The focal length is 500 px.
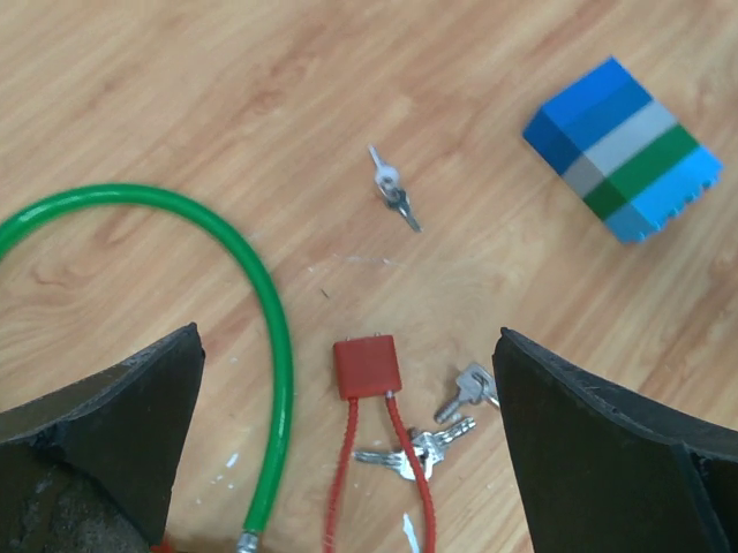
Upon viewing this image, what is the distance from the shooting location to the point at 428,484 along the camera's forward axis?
269 millimetres

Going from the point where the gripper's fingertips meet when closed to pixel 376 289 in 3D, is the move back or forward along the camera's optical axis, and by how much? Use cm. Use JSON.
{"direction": "forward", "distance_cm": 14.8}

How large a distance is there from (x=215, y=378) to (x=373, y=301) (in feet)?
0.33

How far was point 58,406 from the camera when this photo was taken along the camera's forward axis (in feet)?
0.28

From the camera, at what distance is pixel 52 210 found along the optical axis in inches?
11.25

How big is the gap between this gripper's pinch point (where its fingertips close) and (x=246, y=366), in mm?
149

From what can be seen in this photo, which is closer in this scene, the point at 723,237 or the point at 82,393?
the point at 82,393

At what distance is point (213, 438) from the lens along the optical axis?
0.27 meters

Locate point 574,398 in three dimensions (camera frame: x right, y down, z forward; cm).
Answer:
(4.0, 2.4, 9.7)

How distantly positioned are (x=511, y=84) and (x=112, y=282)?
0.942 ft

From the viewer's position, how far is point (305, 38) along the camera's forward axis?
1.120 feet

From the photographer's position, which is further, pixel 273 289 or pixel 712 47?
pixel 712 47

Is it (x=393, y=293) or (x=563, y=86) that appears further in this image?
(x=563, y=86)

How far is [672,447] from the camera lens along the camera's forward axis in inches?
2.81

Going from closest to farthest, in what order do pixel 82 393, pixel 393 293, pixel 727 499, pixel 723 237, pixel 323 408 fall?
pixel 727 499 < pixel 82 393 < pixel 323 408 < pixel 393 293 < pixel 723 237

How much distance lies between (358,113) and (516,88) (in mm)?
110

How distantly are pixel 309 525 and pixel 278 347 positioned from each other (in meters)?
0.10

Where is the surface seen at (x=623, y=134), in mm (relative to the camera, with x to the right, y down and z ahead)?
(151, -85, 301)

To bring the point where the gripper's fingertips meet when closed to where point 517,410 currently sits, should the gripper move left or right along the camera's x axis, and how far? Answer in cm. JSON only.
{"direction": "right", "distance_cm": 4.4}

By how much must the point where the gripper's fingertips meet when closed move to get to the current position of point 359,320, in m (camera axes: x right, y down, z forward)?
(0.000, 0.007, 0.142)

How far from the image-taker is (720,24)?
0.37m

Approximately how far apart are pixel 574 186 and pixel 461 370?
0.14 meters

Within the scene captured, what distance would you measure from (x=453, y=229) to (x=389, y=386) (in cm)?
10.7

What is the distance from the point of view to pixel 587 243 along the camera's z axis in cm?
31.5

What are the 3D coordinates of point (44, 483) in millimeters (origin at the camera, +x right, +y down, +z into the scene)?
(-47, 30, 70)

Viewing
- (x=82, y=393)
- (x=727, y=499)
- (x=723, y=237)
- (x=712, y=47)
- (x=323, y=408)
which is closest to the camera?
(x=727, y=499)

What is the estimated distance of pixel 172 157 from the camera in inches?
12.25
